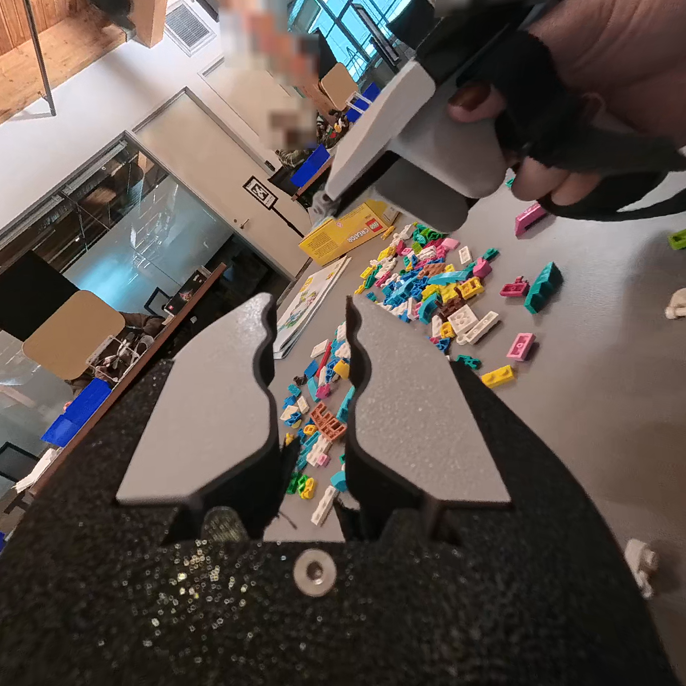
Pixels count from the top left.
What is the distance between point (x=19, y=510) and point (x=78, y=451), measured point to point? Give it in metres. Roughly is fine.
~3.80 metres.
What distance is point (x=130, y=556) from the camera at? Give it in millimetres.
~54 millimetres.
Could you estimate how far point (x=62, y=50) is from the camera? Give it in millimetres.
~3093 millimetres.
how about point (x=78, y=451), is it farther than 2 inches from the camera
Yes.
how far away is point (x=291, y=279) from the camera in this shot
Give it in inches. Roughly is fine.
~173 inches.
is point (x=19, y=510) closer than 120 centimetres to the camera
No.
